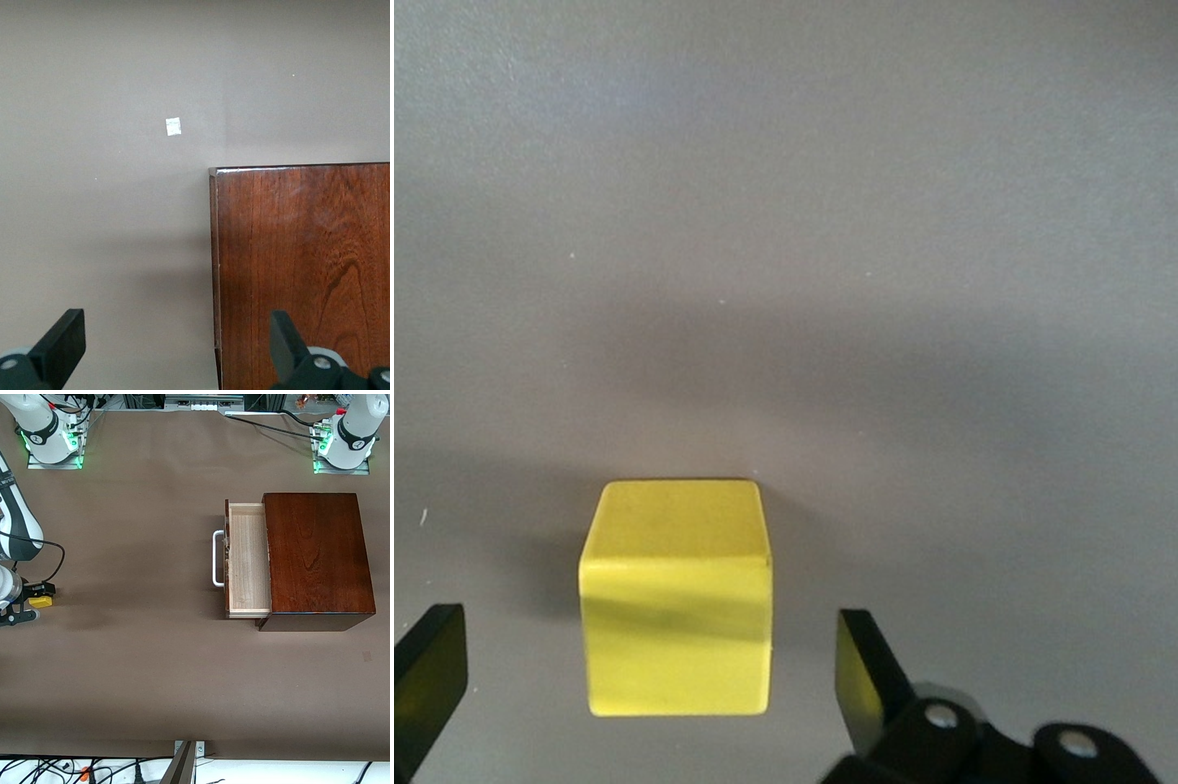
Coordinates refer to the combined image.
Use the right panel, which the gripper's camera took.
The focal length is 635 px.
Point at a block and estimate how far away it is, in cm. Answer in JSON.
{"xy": [677, 595], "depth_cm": 16.2}
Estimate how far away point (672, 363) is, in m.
0.197
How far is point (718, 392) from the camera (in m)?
0.200
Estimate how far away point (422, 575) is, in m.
0.218
